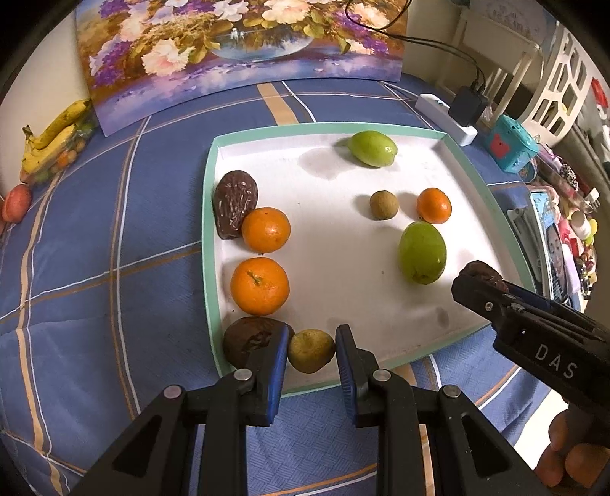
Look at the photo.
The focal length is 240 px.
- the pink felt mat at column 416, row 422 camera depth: Not in view.
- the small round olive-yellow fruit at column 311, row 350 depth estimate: 105 millimetres.
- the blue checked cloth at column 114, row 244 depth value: 176 millimetres.
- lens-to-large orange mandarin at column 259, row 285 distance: 140 millimetres.
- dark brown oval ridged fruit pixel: column 234, row 203
